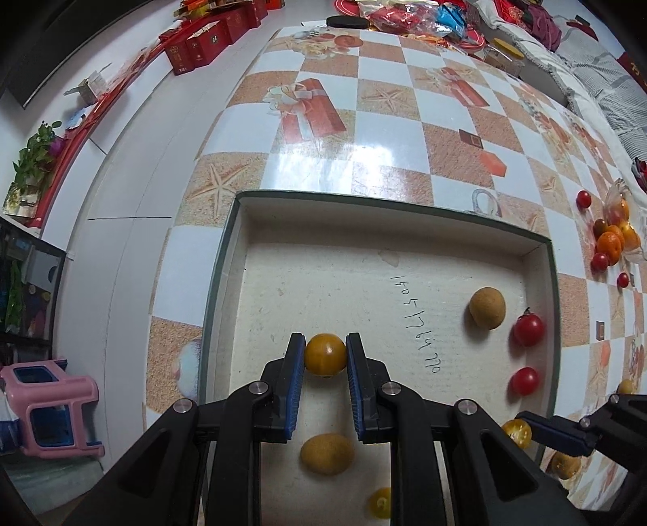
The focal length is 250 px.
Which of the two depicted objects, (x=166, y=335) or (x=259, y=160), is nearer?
(x=166, y=335)

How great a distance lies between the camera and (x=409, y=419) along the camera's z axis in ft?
0.205

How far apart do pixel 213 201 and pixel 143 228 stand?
907mm

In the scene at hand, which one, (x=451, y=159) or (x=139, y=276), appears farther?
(x=139, y=276)

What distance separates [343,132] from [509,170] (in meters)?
0.162

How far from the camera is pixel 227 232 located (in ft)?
0.390

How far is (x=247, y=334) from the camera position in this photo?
0.137m

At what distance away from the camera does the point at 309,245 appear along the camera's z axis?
0.150 meters

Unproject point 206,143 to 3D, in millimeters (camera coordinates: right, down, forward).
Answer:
(-103, -115, 175)

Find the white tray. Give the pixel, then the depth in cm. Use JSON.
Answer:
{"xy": [388, 206], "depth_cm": 12.6}

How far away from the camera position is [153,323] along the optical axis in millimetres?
137

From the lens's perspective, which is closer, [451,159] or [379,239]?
[379,239]

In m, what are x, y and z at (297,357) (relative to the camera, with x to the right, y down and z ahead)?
(-0.011, 0.033, 0.098)

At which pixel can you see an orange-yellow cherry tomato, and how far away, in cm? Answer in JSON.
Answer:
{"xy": [324, 353], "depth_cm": 11.1}

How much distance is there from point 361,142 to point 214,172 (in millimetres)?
117

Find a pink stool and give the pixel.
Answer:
[49, 409]

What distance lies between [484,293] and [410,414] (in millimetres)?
95

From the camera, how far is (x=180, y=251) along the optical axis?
149 millimetres

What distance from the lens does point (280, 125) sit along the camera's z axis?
0.589 ft

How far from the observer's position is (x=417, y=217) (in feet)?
0.434
